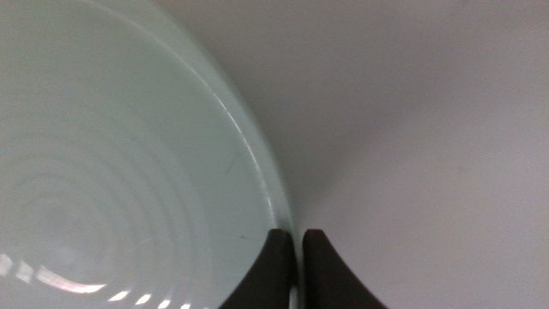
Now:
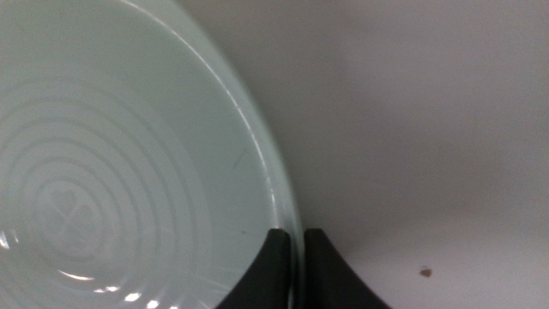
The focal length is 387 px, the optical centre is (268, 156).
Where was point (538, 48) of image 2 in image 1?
out of view
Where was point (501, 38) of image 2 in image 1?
out of view
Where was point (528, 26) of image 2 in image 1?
out of view
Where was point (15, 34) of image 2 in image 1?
out of view
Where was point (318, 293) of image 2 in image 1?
on the gripper
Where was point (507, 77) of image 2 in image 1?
out of view
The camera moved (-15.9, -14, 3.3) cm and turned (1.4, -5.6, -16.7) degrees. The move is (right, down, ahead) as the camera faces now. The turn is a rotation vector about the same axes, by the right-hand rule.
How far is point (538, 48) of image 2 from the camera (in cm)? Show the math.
Match in image 1: out of view, so can't triangulate
Depth ~ 8.9 cm
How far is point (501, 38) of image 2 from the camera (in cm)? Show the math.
Match in image 1: out of view, so can't triangulate
Depth ~ 9.1 cm
